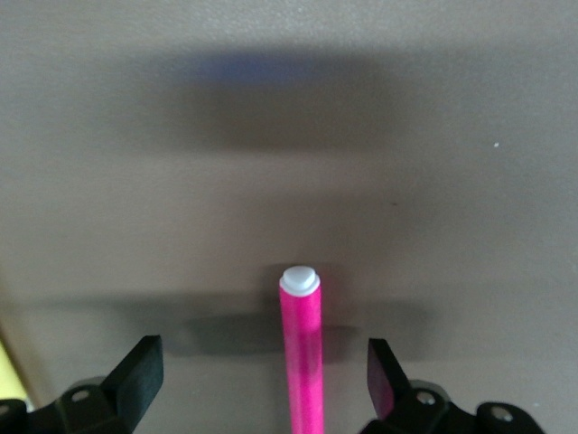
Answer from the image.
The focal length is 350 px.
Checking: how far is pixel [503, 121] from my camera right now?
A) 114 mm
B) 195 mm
A
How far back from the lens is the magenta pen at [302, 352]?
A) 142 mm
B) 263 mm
A
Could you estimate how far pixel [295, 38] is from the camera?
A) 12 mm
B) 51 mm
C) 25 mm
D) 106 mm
D
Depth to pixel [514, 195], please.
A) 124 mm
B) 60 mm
A
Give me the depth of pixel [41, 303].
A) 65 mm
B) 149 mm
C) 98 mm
B
